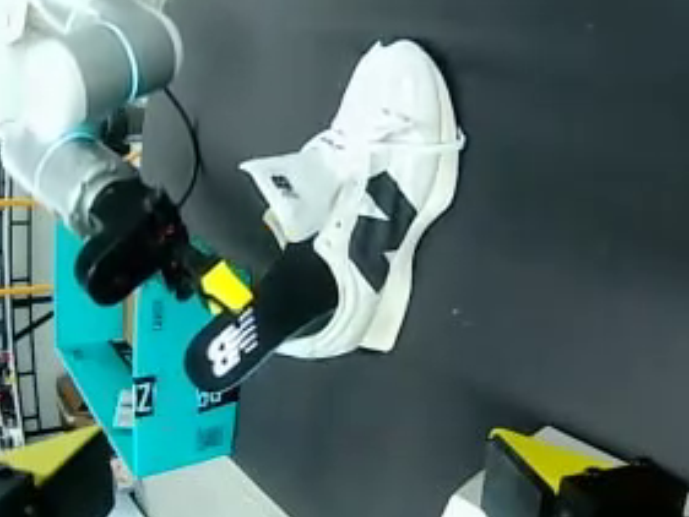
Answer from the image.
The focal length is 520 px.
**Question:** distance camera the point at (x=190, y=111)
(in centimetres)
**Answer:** I'd say 74.4 centimetres.

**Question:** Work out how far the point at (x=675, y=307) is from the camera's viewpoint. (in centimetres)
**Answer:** Around 30.5 centimetres.

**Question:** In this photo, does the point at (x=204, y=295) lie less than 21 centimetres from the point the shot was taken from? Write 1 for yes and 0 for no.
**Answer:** 0

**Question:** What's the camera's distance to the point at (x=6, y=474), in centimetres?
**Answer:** Roughly 6.6 centimetres.

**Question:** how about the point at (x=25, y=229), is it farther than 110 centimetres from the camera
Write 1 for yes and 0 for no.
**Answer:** 1

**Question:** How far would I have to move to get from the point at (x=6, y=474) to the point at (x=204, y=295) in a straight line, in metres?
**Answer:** 0.369 metres

